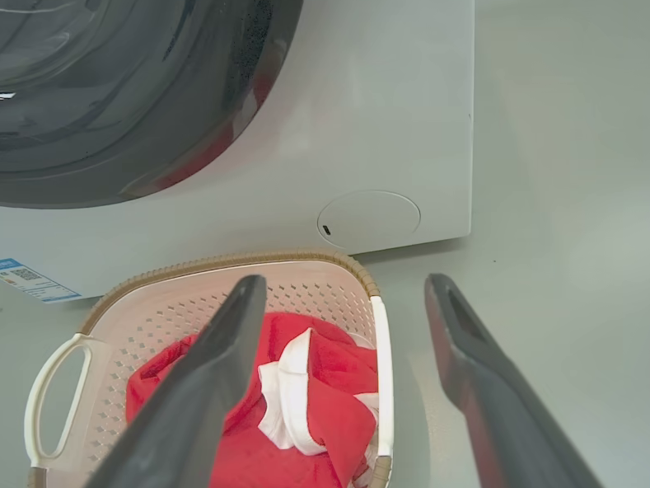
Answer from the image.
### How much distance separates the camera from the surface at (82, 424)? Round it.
35 cm

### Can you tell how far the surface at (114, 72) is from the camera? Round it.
27 cm

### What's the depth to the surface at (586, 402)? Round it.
31 cm

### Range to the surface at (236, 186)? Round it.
37 cm

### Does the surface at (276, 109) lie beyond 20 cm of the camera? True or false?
true

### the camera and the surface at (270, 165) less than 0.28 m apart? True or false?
false

